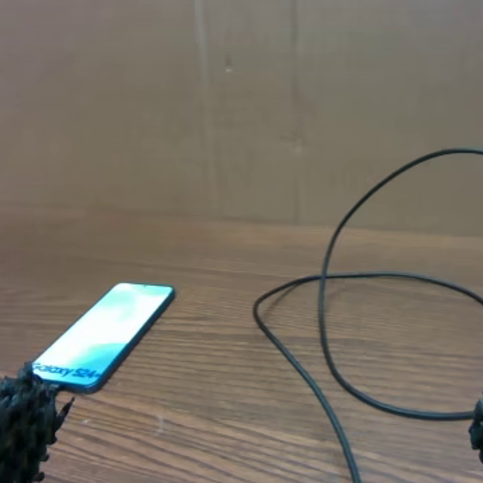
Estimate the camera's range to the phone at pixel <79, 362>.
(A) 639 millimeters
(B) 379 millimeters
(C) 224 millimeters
B
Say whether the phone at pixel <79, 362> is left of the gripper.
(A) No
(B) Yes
B
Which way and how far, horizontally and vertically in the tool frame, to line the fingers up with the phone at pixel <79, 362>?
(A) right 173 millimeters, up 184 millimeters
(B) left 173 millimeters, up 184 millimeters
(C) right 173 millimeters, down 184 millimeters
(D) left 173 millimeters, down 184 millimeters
D
